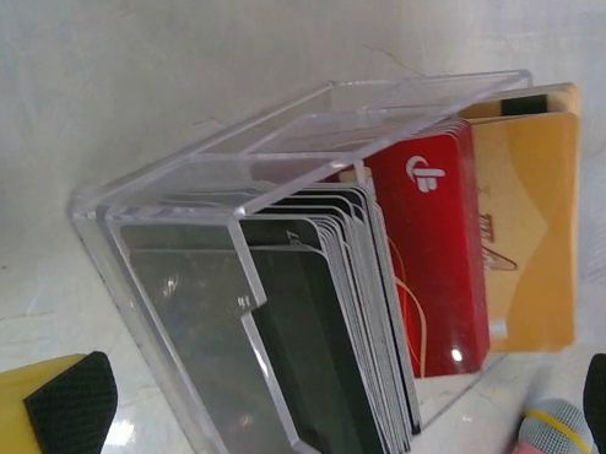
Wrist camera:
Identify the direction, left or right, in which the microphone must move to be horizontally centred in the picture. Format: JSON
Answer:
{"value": "left"}
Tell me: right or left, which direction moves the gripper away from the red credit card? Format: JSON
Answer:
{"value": "left"}
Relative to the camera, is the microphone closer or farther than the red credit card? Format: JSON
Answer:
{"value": "farther"}
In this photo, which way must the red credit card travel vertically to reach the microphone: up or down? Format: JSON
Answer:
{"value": "down"}
